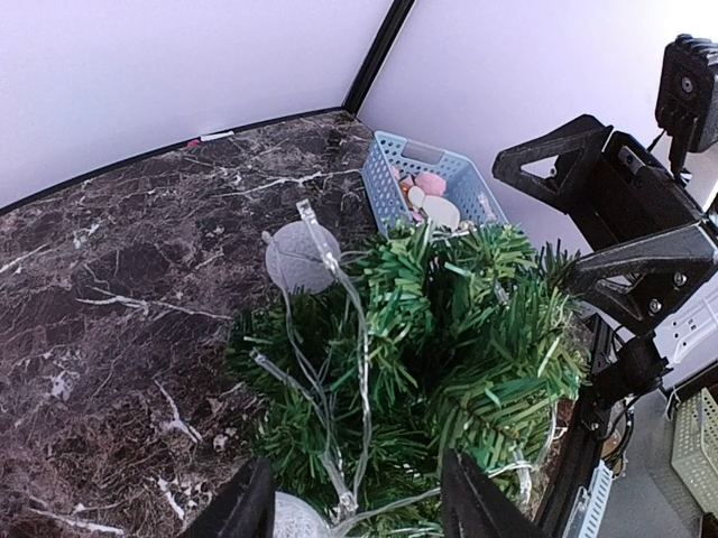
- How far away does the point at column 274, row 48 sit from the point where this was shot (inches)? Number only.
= 21.9
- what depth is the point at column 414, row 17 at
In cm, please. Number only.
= 68.2
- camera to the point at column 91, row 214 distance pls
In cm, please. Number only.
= 39.2
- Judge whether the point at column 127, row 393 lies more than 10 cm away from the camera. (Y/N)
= Y
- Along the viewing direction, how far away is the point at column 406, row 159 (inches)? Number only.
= 25.6
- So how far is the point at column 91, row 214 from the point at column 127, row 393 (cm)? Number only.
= 23.2
